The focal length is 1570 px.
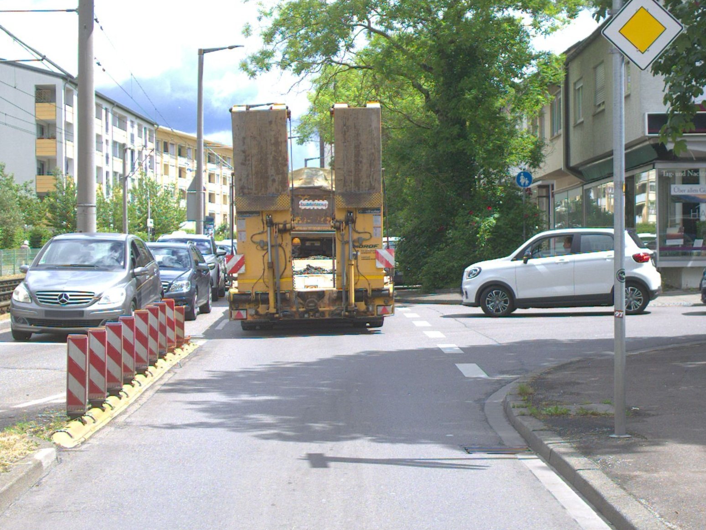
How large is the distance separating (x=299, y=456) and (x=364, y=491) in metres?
1.78

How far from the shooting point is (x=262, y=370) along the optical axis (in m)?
17.9

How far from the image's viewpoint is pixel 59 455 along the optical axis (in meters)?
10.0

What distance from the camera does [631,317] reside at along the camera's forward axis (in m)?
27.5

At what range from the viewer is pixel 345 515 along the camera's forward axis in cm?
855

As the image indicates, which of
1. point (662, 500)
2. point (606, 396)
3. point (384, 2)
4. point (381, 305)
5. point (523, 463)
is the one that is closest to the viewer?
point (662, 500)

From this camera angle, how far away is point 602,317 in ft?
90.8

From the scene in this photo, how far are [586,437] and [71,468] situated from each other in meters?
3.67

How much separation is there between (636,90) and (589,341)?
57.4ft

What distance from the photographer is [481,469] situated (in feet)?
34.3

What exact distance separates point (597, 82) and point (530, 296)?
16.3m

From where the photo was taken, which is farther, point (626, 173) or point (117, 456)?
point (626, 173)

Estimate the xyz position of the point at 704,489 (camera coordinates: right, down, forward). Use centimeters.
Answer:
(201, 128, 895)

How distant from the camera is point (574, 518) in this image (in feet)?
28.7

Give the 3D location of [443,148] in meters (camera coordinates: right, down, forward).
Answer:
(2.37, -3.03, 41.16)

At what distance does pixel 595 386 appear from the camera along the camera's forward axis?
48.8 feet

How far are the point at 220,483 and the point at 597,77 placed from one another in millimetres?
35049

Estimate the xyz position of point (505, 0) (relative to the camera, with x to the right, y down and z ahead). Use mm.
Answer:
(3521, -6070, 36257)

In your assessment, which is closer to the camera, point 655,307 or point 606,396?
point 606,396

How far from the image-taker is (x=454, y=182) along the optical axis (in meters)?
40.7

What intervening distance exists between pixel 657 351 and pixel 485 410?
6.25 meters

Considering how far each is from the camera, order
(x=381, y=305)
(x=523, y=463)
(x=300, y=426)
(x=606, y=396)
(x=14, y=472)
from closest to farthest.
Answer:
1. (x=14, y=472)
2. (x=523, y=463)
3. (x=300, y=426)
4. (x=606, y=396)
5. (x=381, y=305)

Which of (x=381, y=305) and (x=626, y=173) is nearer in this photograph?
(x=381, y=305)
